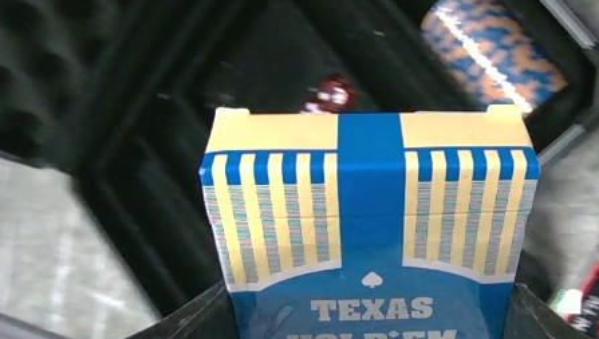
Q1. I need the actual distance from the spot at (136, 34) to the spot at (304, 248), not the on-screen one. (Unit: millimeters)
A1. 286

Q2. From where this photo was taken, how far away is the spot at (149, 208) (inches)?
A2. 17.5

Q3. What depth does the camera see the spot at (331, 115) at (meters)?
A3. 0.122

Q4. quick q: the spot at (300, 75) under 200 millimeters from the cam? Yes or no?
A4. no

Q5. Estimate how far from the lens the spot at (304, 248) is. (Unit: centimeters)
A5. 12.0

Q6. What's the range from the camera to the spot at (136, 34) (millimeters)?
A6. 373

